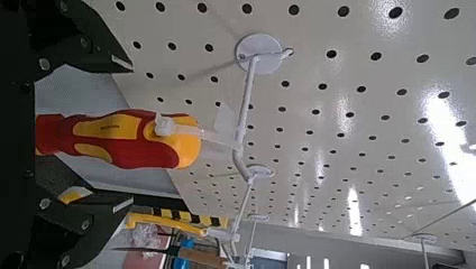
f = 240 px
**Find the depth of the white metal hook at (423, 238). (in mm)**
406 millimetres.

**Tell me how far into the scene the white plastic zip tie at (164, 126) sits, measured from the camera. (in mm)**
104 millimetres.

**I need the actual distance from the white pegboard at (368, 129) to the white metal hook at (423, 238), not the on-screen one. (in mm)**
321 millimetres.

